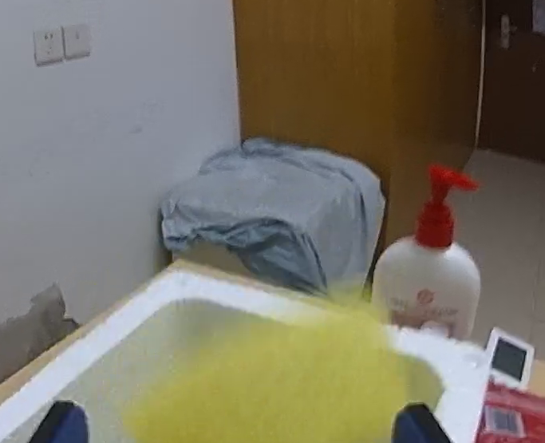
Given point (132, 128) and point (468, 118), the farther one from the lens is point (468, 118).
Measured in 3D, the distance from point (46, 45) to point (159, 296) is 103cm.
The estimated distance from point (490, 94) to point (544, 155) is 64cm.
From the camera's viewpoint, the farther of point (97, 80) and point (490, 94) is point (490, 94).
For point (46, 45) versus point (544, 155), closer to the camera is point (46, 45).
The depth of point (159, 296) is 24cm.
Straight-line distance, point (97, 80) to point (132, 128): 20cm.
